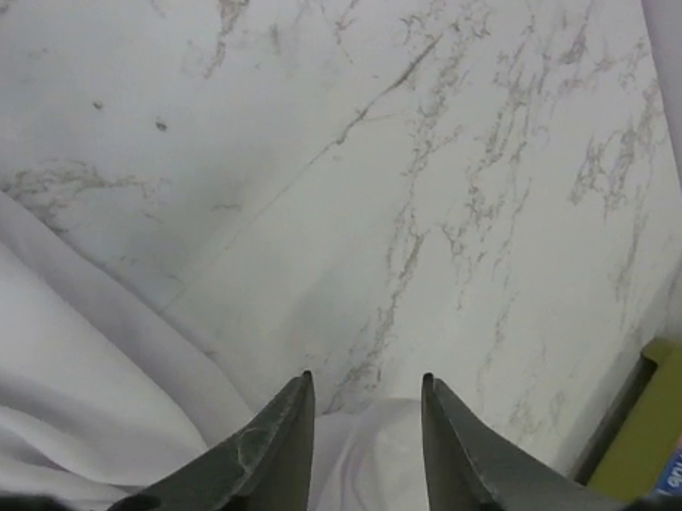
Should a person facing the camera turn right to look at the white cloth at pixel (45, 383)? Yes.
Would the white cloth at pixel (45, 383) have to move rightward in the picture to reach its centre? Yes.
